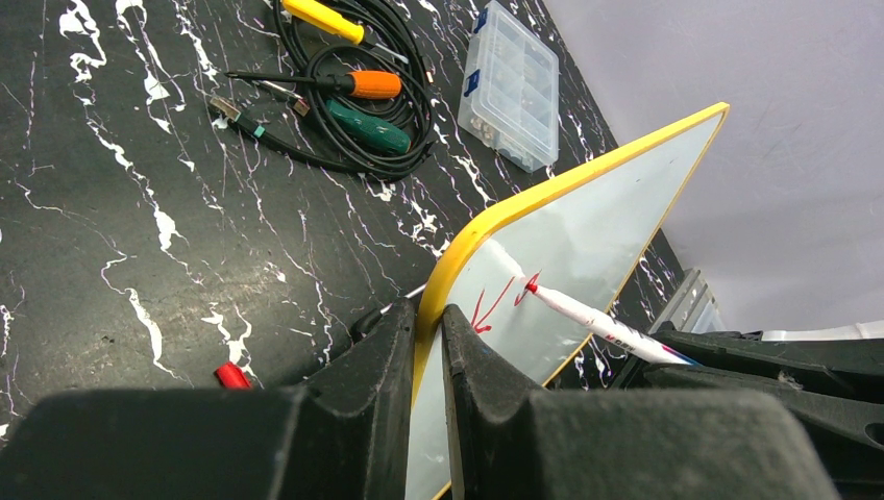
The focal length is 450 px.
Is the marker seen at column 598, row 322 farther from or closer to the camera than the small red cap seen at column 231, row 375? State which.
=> closer
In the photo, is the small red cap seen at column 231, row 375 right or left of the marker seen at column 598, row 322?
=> left
